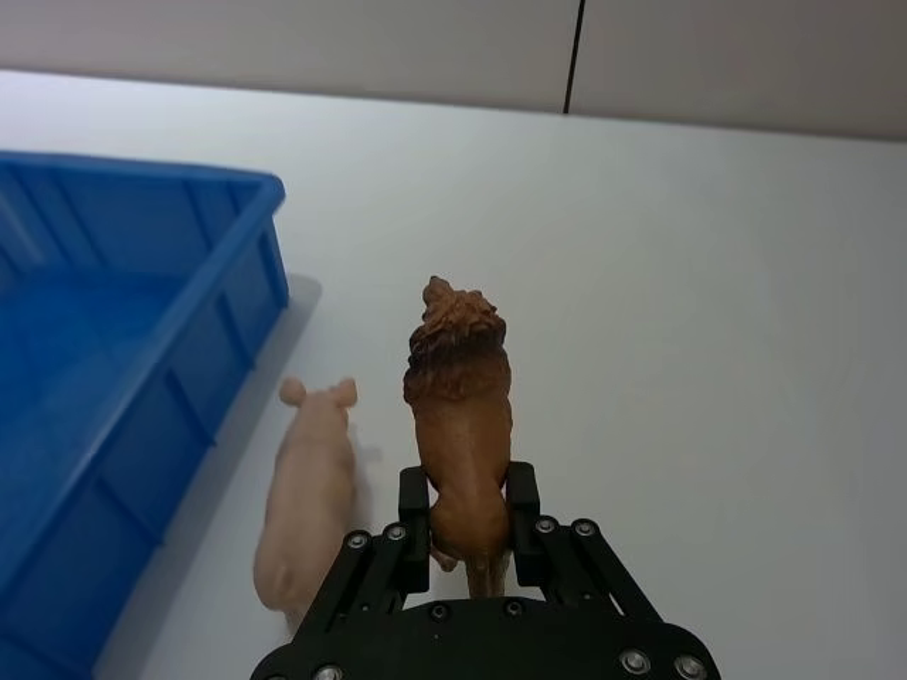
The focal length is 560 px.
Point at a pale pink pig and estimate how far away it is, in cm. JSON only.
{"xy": [313, 492], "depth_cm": 18.7}
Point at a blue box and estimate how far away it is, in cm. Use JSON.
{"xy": [143, 279], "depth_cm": 32.6}
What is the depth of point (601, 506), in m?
0.234
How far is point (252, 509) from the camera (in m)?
0.232
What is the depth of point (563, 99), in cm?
48.6
